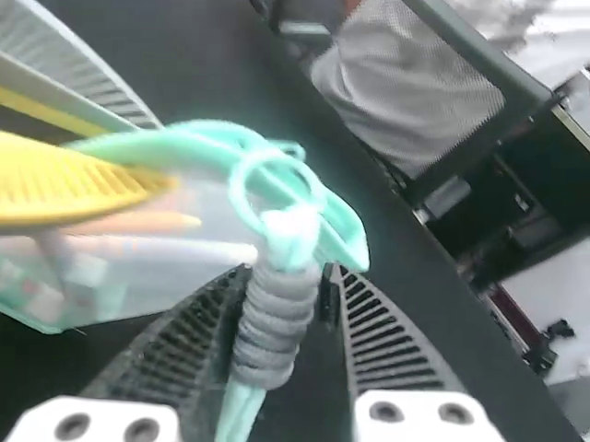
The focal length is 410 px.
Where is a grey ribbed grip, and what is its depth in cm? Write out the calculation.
Pixel: (279, 303)
Edges: (261, 387), (286, 273)
Size in pixels = sqrt((286 - 261)^2 + (387 - 273)^2) = 117 px
Actual size ≈ 3.4 cm
Distance = focal length * actual size / size in pixels = 410 * 3.4 / 117 = 11.9 cm
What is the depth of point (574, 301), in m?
1.547
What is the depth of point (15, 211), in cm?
9.9
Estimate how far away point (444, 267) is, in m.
0.498
